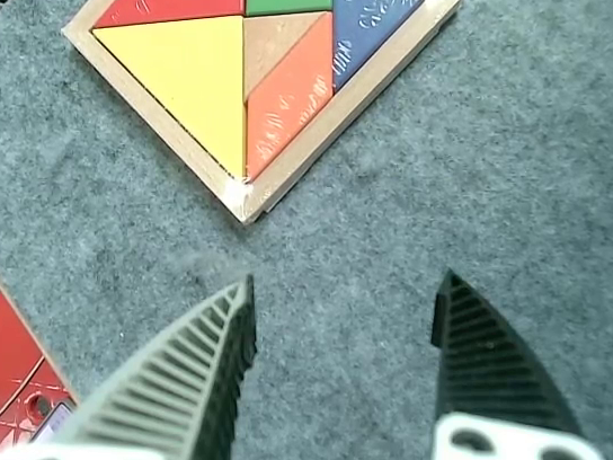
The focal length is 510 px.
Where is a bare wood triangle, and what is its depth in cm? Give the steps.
Location: (273, 45)
Endpoints: (251, 17), (285, 53)
Apparent size = √((285 − 251)² + (53 − 17)²) = 50 px
Physical size ≈ 2.3 cm
Depth = focal length × physical size / apparent size = 510 × 2.3 / 50 = 23.5 cm
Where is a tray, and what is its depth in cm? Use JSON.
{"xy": [152, 107], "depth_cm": 23.5}
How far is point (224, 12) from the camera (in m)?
0.231
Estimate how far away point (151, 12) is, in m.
0.238
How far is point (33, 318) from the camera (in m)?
0.245
